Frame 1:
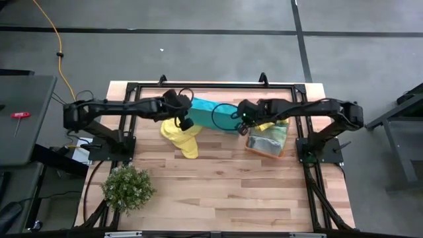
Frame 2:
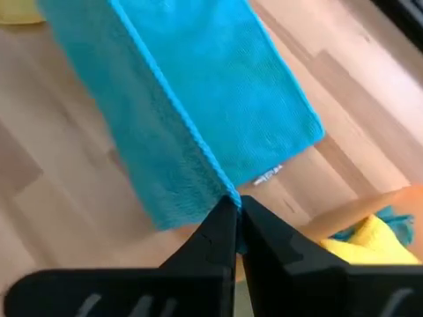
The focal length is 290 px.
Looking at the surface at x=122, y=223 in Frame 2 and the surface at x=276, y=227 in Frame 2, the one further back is the surface at x=122, y=223 in Frame 2.
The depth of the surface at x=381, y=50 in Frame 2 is 26.0 cm.
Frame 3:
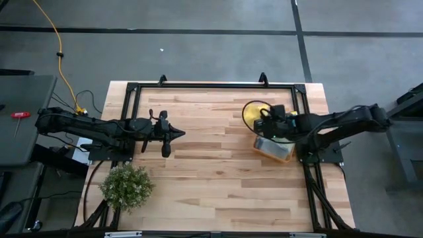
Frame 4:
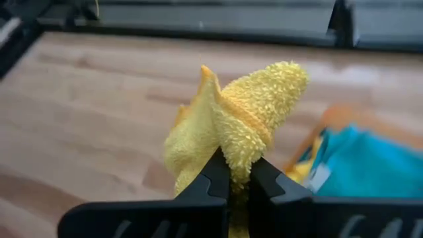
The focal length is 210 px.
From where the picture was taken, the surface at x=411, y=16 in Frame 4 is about 34.0 cm away.
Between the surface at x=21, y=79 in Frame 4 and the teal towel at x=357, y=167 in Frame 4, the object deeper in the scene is the surface at x=21, y=79 in Frame 4.
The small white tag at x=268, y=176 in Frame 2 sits 23.2 cm from the camera.
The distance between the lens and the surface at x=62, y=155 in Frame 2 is 21.6 cm.
